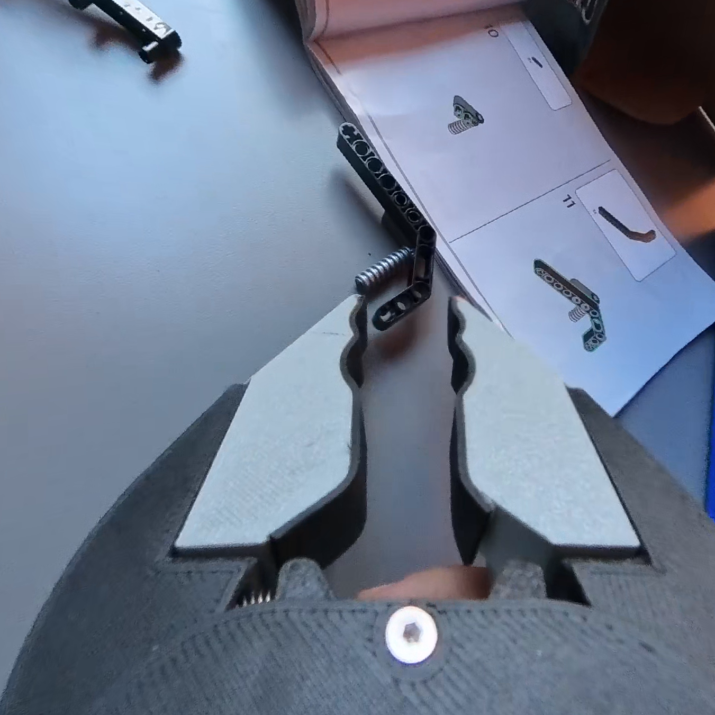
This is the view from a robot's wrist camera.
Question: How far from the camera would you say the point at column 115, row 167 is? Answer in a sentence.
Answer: Seen from the camera, the point at column 115, row 167 lies at a depth of 6.0 in.

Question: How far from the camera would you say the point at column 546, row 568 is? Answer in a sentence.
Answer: Seen from the camera, the point at column 546, row 568 lies at a depth of 2.4 in.

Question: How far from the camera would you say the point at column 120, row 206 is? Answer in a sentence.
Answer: Seen from the camera, the point at column 120, row 206 lies at a depth of 5.9 in.

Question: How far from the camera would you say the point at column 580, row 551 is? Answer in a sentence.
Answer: Seen from the camera, the point at column 580, row 551 lies at a depth of 2.4 in.

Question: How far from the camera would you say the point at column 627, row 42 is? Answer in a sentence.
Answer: Seen from the camera, the point at column 627, row 42 lies at a depth of 8.2 in.

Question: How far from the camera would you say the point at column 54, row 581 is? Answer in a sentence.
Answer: Seen from the camera, the point at column 54, row 581 lies at a depth of 4.9 in.

